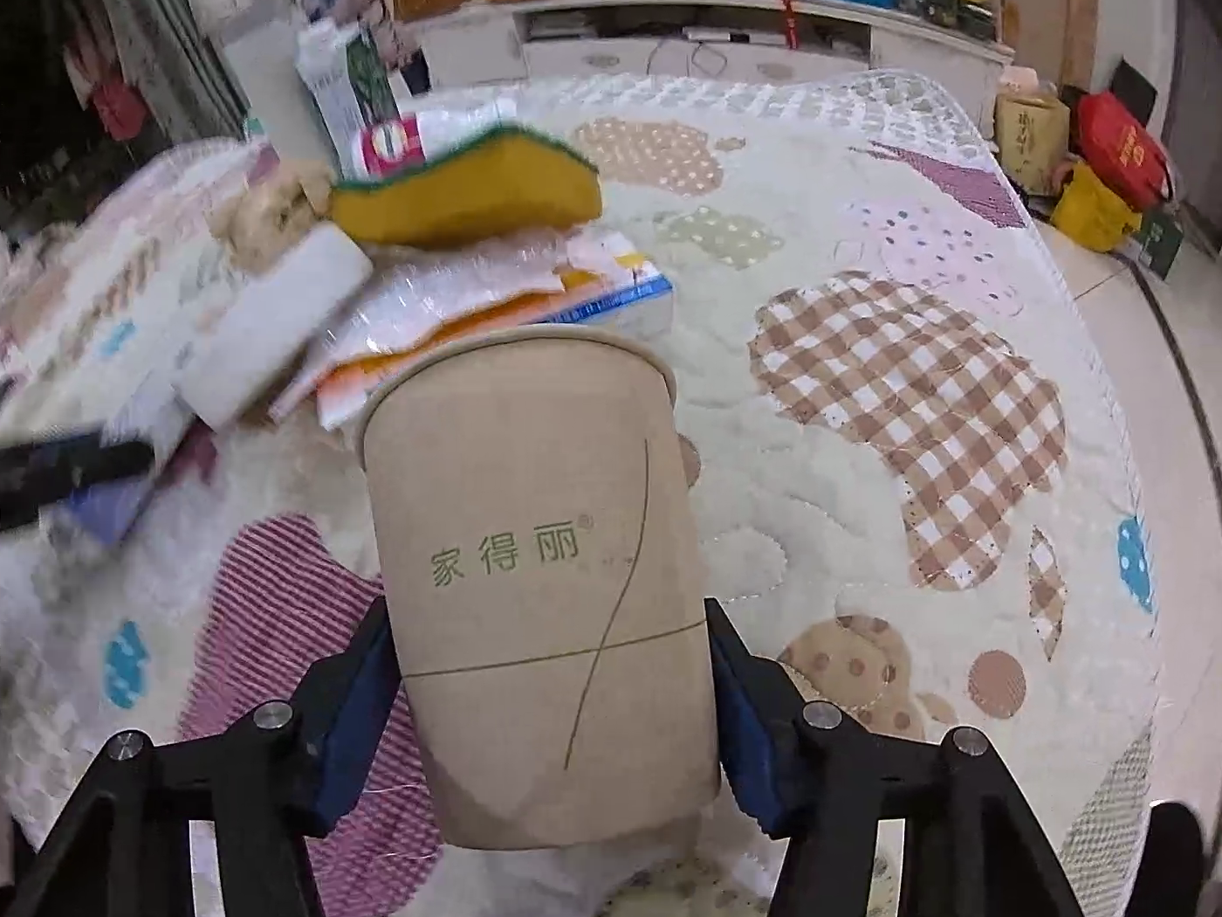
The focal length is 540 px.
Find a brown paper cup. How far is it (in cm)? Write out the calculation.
Location: (524, 461)
Opposite edges: (390, 614), (699, 558)
Size in the image = sqrt((699 - 390)^2 + (614 - 558)^2) = 314 px
Real size ≈ 5.8 cm
Depth = focal length * real size / size in the image = 540 * 5.8 / 314 = 10.0 cm
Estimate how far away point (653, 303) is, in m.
0.173
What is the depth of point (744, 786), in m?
0.074
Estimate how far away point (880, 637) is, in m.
0.117
